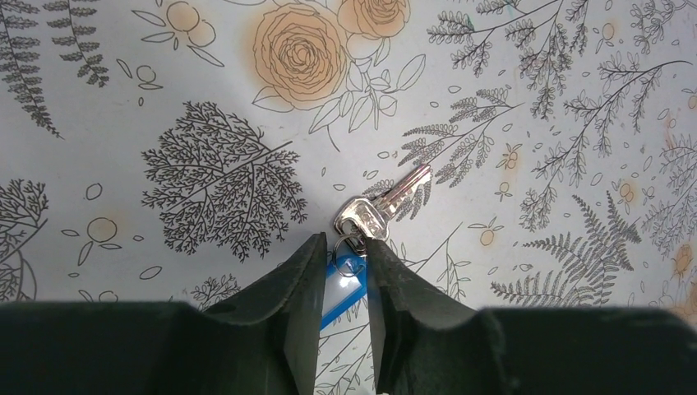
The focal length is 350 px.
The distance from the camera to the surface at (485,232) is 183mm.
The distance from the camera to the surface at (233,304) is 77mm.
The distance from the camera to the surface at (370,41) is 150mm.
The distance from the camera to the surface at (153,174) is 129mm.
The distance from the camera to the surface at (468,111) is 171mm.
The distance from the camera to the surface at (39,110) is 115mm.
